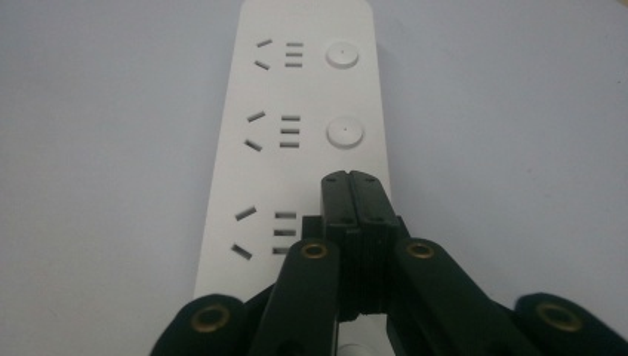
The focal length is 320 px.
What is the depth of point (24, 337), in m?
0.123
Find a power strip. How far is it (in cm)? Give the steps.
Position in the image: (301, 129)
Edges: (220, 138), (387, 165)
Apparent size = √((387 − 220)² + (165 − 138)²) = 169 px
True size ≈ 6.7 cm
Depth = focal length × true size ÷ apparent size = 320 × 6.7 ÷ 169 = 12.7 cm
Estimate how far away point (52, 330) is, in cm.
12.5
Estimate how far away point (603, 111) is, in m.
0.181
